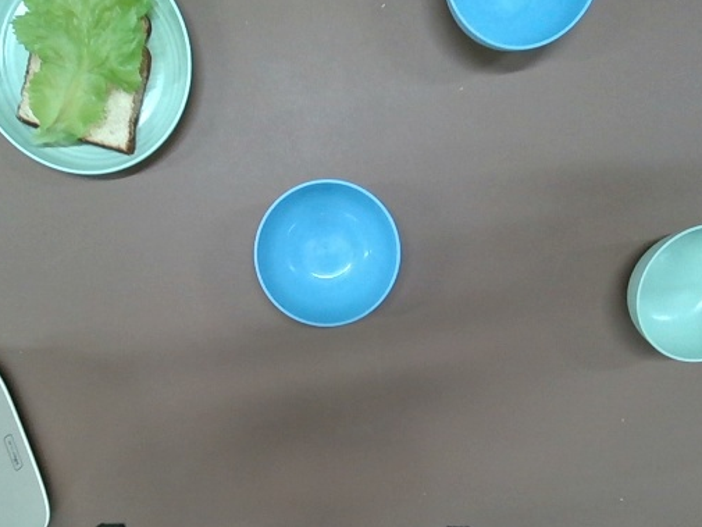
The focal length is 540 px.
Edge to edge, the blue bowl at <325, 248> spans 136 millimeters.
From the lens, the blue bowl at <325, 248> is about 538 millimeters away.
